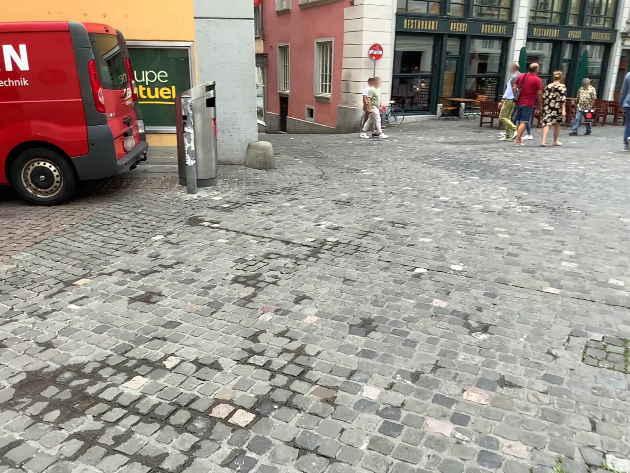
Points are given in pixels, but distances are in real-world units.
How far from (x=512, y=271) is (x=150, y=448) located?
2861 mm

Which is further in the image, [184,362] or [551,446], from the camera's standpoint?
[184,362]

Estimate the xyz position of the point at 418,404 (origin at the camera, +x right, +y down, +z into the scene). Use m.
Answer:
(0.48, 0.75, 2.33)

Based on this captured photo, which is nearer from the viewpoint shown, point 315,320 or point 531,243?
point 315,320

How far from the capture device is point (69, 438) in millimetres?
2125

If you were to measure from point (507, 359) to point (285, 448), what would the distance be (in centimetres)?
128

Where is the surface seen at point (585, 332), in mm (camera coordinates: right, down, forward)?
(1561, 542, 2959)

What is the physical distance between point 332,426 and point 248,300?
1.37 metres

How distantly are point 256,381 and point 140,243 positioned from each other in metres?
2.47

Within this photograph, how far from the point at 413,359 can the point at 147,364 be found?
1359 millimetres

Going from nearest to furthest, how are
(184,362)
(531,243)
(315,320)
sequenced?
(184,362)
(315,320)
(531,243)

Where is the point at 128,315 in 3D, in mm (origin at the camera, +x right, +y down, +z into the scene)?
(-1113, 480, 3201)

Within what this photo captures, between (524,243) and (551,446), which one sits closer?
(551,446)

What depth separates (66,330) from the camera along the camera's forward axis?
3006mm

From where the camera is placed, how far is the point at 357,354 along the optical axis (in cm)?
275

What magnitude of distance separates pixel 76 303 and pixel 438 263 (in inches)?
102

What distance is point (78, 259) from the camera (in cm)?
420

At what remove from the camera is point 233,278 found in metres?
3.78

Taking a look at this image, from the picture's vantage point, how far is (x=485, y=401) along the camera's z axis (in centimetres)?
235

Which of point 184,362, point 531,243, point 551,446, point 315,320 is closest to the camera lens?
point 551,446

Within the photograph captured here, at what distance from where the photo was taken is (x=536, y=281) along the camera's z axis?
12.1 ft

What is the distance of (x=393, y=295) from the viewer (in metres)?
3.47

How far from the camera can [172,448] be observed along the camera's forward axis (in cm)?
206
